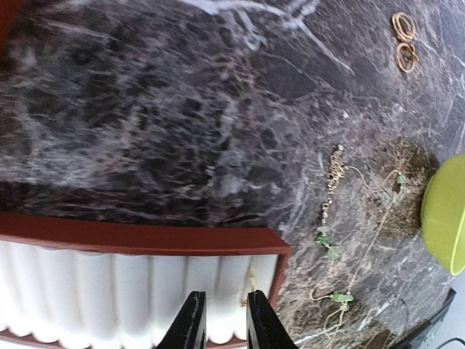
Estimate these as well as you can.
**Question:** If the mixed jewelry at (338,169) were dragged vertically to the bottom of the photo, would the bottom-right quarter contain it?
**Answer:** yes

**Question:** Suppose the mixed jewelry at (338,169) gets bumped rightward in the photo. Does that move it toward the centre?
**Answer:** no

